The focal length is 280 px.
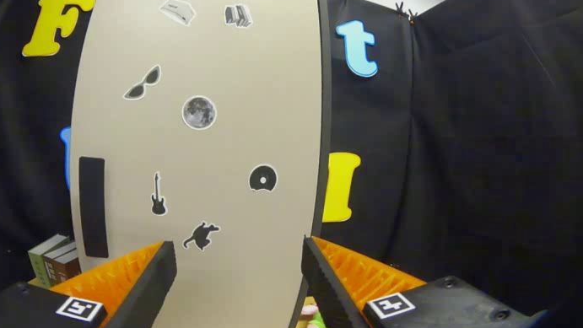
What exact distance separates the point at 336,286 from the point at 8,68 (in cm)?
75.6

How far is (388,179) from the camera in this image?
886 mm

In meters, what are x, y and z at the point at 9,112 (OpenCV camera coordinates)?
(-0.627, -0.099, 0.353)

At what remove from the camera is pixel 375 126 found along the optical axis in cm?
83.2

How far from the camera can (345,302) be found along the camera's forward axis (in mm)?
89

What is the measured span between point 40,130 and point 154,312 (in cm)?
60.8

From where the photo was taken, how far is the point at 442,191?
2.781 feet

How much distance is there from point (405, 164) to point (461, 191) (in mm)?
240

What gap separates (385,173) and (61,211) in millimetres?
938

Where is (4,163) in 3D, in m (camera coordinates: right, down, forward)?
(-0.635, 0.039, 0.357)

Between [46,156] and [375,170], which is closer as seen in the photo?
[46,156]

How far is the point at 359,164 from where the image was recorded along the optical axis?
836mm

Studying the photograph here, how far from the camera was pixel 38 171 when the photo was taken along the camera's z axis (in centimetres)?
42.2

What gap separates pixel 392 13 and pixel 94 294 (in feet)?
3.867

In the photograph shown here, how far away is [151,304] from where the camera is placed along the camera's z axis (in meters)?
0.097

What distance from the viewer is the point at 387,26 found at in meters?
0.848

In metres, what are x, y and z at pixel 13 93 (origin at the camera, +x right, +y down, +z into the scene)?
(-0.625, -0.154, 0.353)

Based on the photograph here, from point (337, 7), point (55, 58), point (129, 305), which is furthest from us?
point (337, 7)

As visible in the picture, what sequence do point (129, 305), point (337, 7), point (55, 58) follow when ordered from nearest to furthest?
point (129, 305) < point (55, 58) < point (337, 7)

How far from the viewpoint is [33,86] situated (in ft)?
1.251

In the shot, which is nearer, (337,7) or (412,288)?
(412,288)

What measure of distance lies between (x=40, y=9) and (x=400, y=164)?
1203 millimetres

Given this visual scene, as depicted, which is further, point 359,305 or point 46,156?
point 46,156
